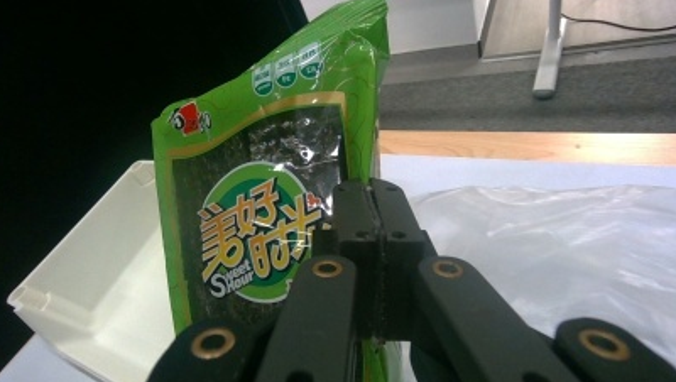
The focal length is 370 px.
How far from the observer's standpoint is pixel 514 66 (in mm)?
1470

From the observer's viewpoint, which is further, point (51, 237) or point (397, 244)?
point (51, 237)

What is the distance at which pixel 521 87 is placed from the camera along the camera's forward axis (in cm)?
137.8

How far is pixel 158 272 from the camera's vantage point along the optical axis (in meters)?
0.41

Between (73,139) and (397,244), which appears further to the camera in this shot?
(73,139)

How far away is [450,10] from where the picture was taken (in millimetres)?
1535

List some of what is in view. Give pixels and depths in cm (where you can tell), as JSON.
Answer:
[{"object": "green snack packet", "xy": [266, 215], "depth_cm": 13.5}, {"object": "clear plastic bag", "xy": [570, 240]}, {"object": "white bin", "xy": [95, 283], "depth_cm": 40.7}]

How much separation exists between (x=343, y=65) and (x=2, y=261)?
116.0cm

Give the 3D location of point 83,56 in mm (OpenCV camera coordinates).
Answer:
(-696, -368, 987)

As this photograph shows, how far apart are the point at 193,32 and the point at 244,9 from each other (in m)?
0.22

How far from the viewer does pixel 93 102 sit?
1.02 meters

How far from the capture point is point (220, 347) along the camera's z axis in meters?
0.06

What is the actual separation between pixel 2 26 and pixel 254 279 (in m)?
1.11

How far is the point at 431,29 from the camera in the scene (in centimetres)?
162.5

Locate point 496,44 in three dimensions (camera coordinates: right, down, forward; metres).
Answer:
(0.696, -0.644, 1.614)

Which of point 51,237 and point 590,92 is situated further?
point 590,92

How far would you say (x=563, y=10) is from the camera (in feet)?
5.26

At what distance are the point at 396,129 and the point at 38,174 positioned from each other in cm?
116.2
